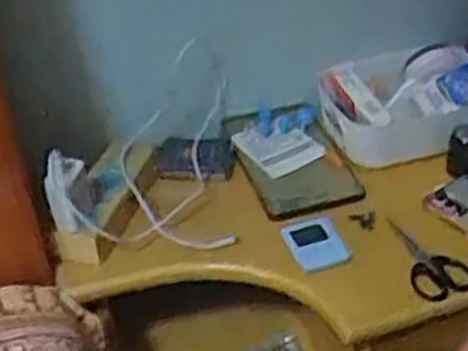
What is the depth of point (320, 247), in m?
0.862
